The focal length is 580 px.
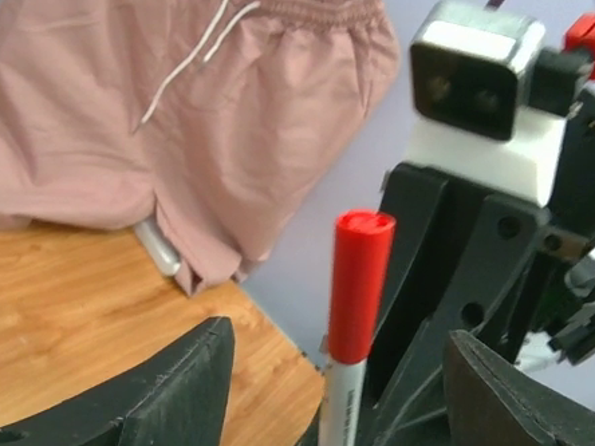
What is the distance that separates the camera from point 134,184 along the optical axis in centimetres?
77.2

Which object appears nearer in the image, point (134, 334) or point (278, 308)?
point (134, 334)

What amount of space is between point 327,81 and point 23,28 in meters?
0.34

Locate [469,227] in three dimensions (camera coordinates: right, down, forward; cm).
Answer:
(6.4, 0.2, 21.2)

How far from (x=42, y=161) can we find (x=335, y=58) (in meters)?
0.37

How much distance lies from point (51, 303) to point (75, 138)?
0.693 feet

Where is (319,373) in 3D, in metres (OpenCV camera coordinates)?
(0.034, 0.225, 0.853)

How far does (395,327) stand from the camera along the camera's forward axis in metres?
0.21

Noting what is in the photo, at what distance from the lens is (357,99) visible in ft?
2.52

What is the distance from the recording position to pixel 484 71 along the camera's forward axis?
0.642 feet

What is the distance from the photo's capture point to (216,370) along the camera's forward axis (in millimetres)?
130

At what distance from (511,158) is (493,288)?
5.3 centimetres

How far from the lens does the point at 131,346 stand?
650 mm

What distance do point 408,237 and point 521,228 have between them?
40 millimetres

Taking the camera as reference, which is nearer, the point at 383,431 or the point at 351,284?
the point at 351,284

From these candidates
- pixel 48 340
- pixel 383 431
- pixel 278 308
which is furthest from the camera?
pixel 278 308

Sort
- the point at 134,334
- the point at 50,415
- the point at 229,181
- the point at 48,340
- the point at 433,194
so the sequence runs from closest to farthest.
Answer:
the point at 50,415 < the point at 433,194 < the point at 48,340 < the point at 134,334 < the point at 229,181

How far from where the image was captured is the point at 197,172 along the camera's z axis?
2.610 feet

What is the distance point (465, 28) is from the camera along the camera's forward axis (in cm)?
19.9

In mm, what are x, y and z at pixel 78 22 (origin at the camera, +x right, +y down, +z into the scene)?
(-240, -221, 672)

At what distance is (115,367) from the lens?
61.5 cm

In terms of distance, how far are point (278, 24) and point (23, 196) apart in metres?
0.35

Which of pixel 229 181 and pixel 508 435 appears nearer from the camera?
pixel 508 435
